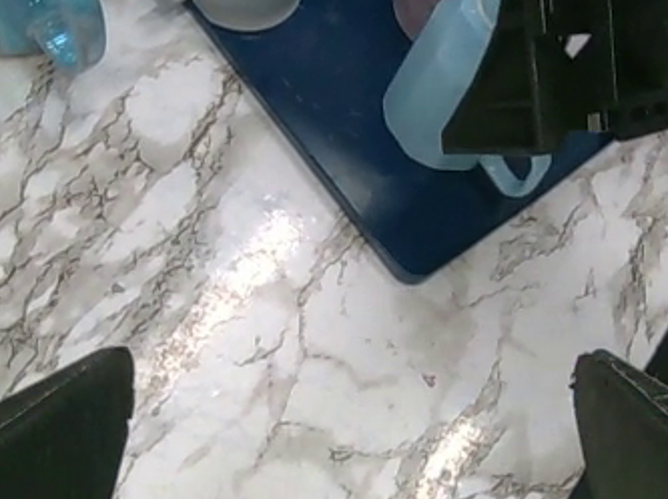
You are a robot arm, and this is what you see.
How far forward must the end effector still travel before its fingertips draw even with the light blue faceted mug at (426, 93)? Use cm. No need to be exact.
approx. 29 cm
Is the light blue faceted mug at (426, 93) to the gripper's left or to its right?
right
Whether the dark blue tray at (323, 67) is to the gripper's right. True or false?
false
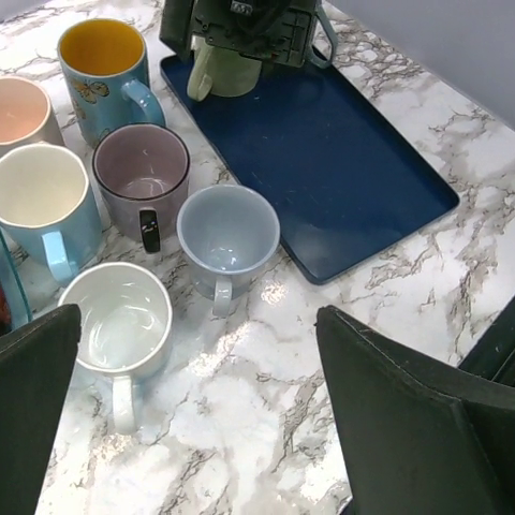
How far forward must the end effector still travel before its fingertips draw even with the dark purple-grey mug at (142, 161)? Use cm. No need to be exact.
approx. 28 cm
Is the dark purple-grey mug at (142, 161) to the gripper's left or to its right?
left
Whether the light-blue glazed ceramic mug at (101, 53) is to the gripper's right. True or false?
false
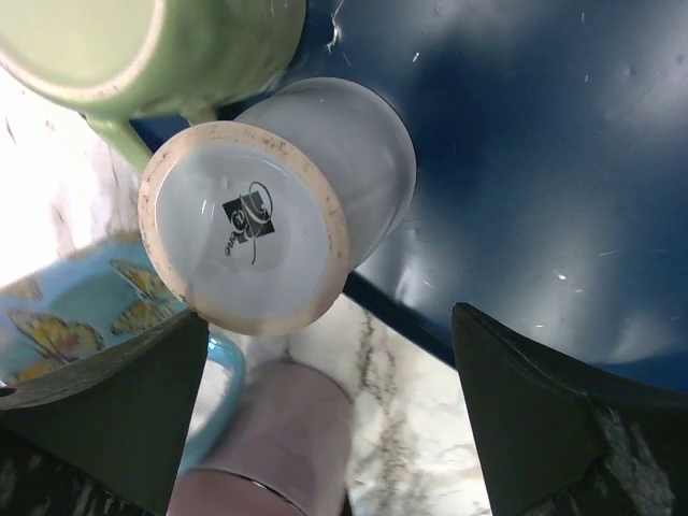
How far forward must the end effector still travel before its fingertips draw even with the mug at (266, 204)? Use cm. No need to be exact.
approx. 1 cm
Is the mug at (266, 204) to the gripper's left or to its right?
left
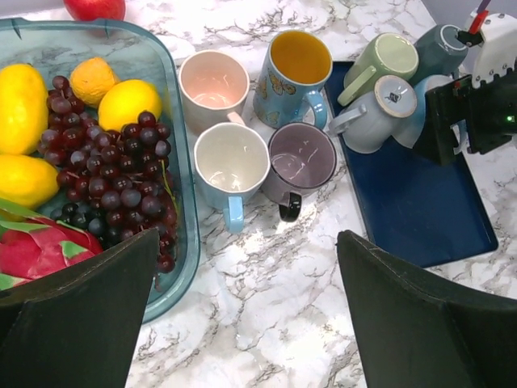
How far forward must the end effector still travel before its fingertips draw even with the purple mug at (302, 153)? Use cm. No need to be exact.
approx. 26 cm
Is the purple mug at (302, 153) to the gripper's left or to its right?
right
